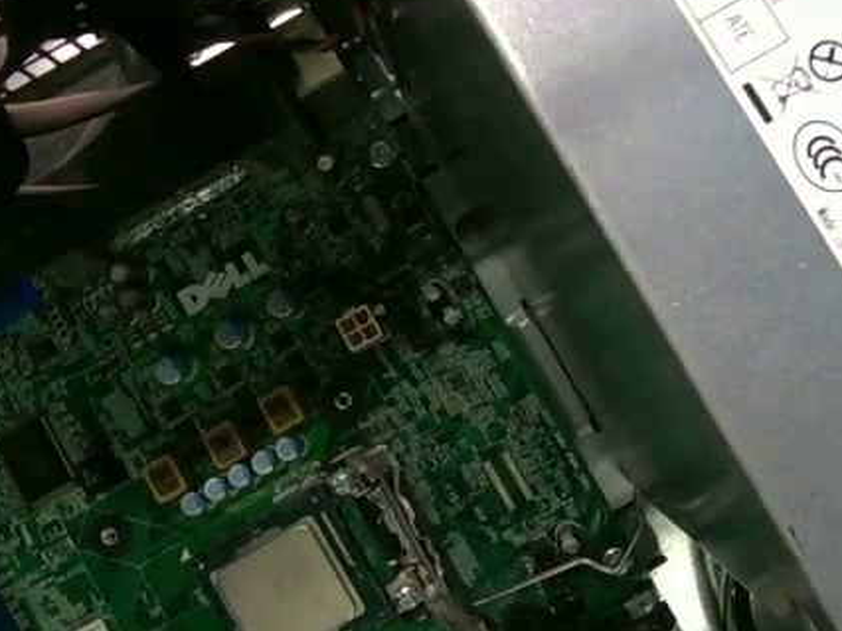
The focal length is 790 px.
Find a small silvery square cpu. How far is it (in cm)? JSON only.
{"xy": [287, 592], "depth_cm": 21.1}
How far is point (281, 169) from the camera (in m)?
0.22
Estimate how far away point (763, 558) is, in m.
0.09
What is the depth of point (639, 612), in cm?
21.5
